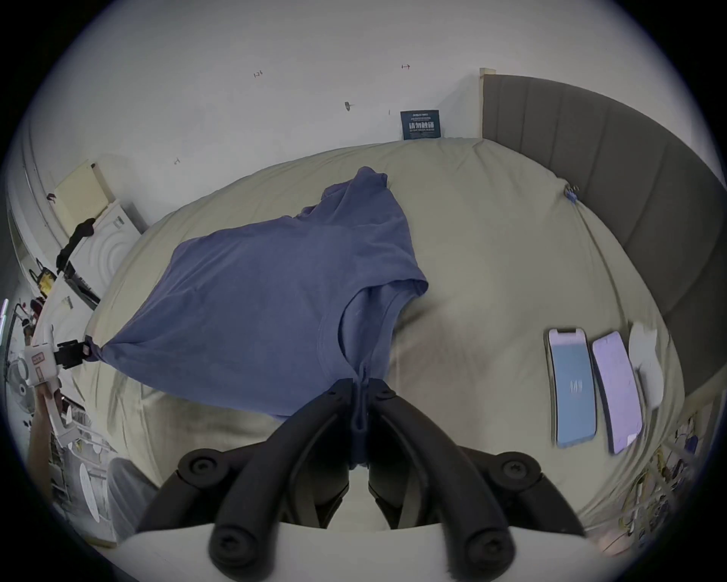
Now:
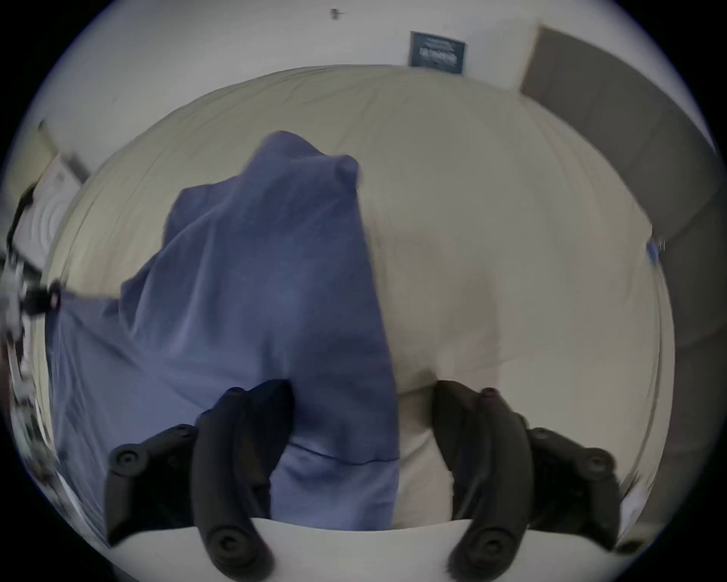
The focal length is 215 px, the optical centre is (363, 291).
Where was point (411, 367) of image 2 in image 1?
[416, 248]
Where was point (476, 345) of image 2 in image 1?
[438, 241]
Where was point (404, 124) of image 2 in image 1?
[402, 181]
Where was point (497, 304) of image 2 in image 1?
[445, 230]
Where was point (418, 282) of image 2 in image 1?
[414, 229]
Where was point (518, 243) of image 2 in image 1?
[453, 213]
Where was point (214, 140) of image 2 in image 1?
[304, 196]
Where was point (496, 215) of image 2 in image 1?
[443, 206]
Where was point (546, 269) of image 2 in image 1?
[468, 218]
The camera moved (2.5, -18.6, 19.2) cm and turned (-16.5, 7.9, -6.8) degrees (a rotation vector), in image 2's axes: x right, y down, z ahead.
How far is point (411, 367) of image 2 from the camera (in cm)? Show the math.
In image 1: (416, 248)
Lens distortion: small
Without the rotation = (416, 248) rotated by (16.5, -7.9, 6.8) degrees = (398, 186)
Shift in y = 186 - 367 = -181 px
Pixels from centre = 186 - 291 = -105 px
Depth = (focal length × move down - pixels from centre × move ahead) / shift = (215 × (-18.6) - (-105) × 19.2) / (-181) = (-3999 - (-2016)) / (-181) = -1983 / (-181) = 11.0 cm
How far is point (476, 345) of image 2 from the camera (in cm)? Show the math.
In image 1: (438, 241)
Lens distortion: too large to triangulate
Estimated depth ≈ 10.7 cm
